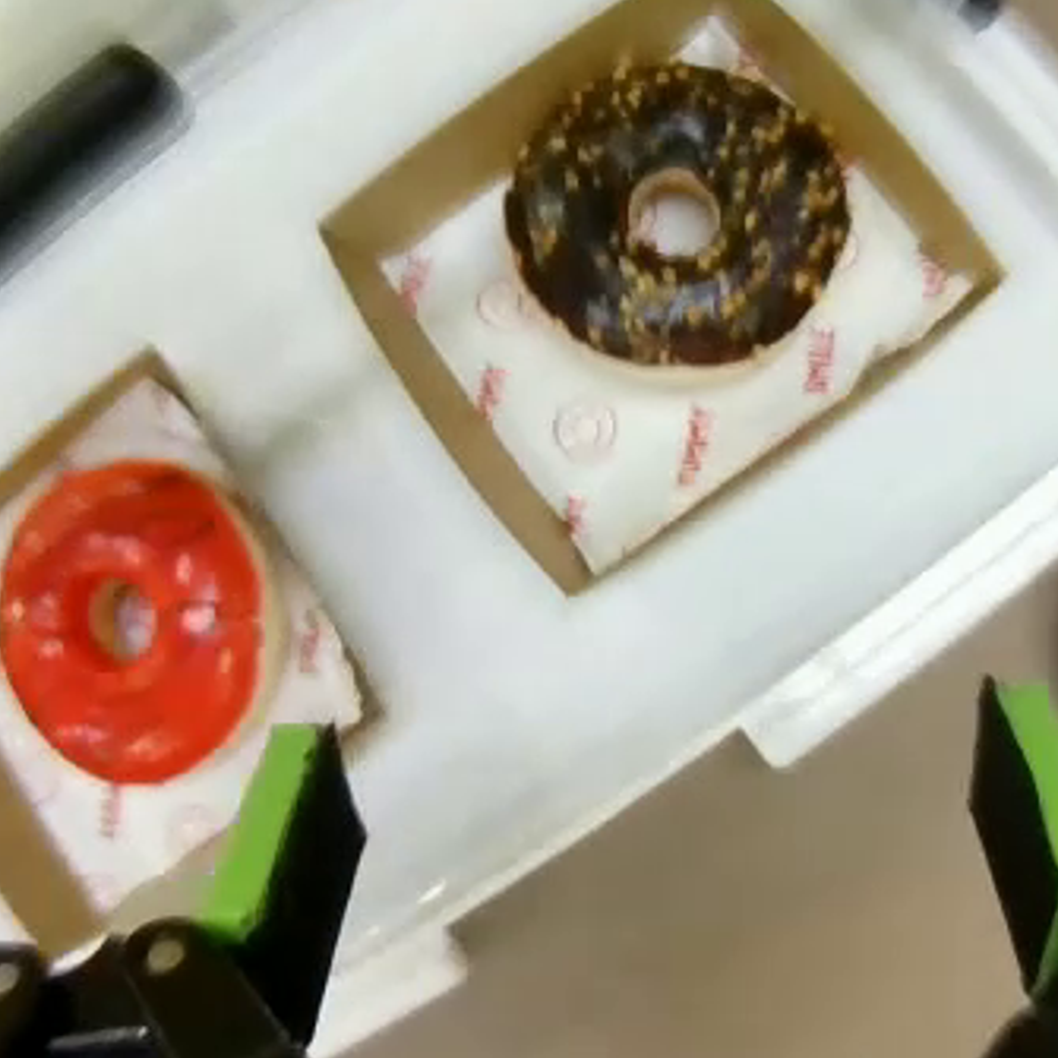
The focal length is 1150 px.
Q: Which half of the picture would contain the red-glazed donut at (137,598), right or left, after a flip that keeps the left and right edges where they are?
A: left
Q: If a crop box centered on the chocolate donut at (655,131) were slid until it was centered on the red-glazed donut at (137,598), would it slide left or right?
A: left
